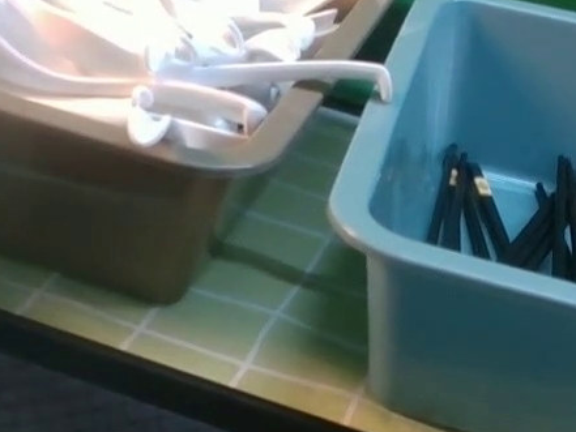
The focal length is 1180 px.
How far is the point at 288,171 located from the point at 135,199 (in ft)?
0.59

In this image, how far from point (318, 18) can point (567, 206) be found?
16.7 centimetres

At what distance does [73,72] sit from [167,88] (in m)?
0.05

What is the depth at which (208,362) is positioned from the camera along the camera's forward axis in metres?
0.48

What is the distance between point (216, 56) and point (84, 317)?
0.412 feet

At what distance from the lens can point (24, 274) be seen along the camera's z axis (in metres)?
0.52

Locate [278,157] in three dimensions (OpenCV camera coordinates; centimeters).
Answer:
(-0.4, -2.3, 45.8)

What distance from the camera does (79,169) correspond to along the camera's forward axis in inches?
18.38

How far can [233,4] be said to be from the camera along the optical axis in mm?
640

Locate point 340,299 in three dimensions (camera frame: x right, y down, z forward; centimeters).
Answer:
(2.4, 3.8, 53.6)

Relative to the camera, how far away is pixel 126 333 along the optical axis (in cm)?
49.1

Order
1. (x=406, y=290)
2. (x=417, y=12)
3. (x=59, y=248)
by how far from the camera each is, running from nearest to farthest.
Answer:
(x=406, y=290) → (x=59, y=248) → (x=417, y=12)

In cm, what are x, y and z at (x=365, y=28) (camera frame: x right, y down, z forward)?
(3.8, -9.2, 58.5)

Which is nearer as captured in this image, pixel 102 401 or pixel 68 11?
pixel 102 401

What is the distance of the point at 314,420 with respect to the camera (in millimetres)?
436

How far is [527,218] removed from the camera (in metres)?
0.63

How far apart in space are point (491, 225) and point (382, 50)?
12.5cm

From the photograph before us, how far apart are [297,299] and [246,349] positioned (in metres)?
0.05

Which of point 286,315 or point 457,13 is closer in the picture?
point 286,315

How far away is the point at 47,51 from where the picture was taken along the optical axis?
0.53 meters

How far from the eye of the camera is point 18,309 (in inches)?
19.39

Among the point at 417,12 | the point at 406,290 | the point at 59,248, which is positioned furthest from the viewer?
the point at 417,12

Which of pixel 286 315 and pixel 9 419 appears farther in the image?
pixel 286 315
